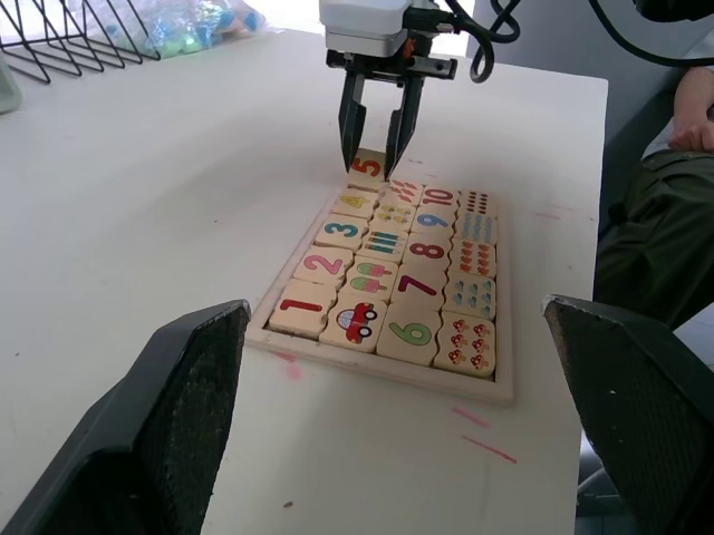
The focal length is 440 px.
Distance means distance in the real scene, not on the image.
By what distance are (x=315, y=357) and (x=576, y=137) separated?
409 millimetres

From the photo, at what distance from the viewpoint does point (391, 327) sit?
0.221 metres

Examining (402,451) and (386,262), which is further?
(386,262)

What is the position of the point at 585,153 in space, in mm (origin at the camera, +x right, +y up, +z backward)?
(230, 112, -439)

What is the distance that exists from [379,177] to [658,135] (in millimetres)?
945

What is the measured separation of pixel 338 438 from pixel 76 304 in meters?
0.151

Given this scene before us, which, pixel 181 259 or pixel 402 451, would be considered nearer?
pixel 402 451

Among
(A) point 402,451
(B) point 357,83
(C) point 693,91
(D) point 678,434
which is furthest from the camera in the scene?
(C) point 693,91

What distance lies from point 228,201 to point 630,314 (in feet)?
0.918

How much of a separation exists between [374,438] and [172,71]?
554mm

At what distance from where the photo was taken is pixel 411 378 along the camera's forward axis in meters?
0.200

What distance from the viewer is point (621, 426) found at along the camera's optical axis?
7.4 centimetres

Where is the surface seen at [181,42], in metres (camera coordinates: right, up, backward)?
(-0.251, 0.320, -0.629)

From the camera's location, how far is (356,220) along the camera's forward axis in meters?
0.299

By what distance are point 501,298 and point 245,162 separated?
9.20 inches

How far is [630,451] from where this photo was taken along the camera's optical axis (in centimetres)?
7.2

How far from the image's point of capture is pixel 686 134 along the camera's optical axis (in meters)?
0.900

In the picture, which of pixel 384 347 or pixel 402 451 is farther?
pixel 384 347

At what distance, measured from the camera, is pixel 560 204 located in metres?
0.349

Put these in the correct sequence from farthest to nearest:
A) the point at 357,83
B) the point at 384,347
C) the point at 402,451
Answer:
1. the point at 357,83
2. the point at 384,347
3. the point at 402,451

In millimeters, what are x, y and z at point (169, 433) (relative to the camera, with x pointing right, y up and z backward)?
(-26, -24, -62)

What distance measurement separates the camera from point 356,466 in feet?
0.551

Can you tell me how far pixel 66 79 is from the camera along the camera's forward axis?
508mm
